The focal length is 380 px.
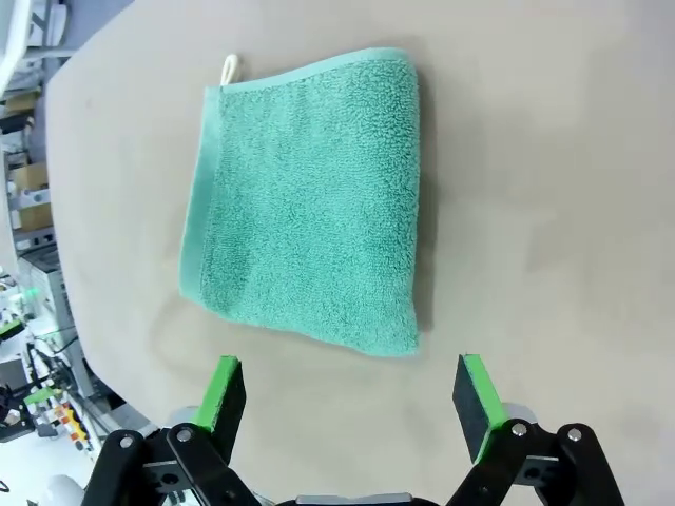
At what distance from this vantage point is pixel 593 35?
0.141 meters

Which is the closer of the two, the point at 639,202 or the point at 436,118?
the point at 639,202

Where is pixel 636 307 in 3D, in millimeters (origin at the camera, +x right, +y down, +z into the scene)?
(162, 25, 163)

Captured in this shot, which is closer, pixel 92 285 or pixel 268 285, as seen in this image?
pixel 268 285

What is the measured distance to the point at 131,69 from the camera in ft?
1.135

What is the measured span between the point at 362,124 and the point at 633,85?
149 mm

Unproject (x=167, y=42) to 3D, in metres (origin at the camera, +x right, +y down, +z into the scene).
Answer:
(-0.168, -0.213, 0.305)

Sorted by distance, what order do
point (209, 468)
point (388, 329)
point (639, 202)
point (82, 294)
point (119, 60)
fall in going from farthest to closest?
1. point (82, 294)
2. point (119, 60)
3. point (388, 329)
4. point (639, 202)
5. point (209, 468)

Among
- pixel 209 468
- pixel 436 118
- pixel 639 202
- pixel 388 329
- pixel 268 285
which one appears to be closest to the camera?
pixel 209 468

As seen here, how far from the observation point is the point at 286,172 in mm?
244

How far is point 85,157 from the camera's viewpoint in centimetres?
45.2

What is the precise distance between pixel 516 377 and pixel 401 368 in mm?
79

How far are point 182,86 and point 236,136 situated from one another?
10.3 cm

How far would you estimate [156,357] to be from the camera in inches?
18.00

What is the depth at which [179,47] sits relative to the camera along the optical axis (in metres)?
0.297

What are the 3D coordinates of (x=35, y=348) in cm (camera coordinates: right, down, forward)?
(-142.2, 41.1, 135.9)

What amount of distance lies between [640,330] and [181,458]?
0.223 metres

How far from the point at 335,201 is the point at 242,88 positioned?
11.5 cm

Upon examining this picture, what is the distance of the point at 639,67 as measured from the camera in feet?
0.436

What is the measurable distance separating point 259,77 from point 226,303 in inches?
6.75

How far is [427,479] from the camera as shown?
10.45 inches

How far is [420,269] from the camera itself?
0.752ft

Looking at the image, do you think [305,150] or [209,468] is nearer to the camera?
[209,468]
